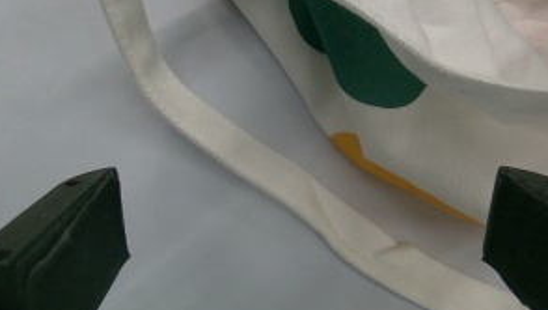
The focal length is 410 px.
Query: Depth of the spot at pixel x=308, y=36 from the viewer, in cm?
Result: 19.2 cm.
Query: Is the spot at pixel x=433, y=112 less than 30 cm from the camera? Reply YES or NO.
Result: YES.
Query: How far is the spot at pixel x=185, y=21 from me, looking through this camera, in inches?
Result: 8.3 in.
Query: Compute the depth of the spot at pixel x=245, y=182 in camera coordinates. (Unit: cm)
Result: 18.9 cm.
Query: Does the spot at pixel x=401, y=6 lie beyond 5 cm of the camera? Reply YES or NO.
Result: YES.
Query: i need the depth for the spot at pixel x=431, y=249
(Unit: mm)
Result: 201 mm.
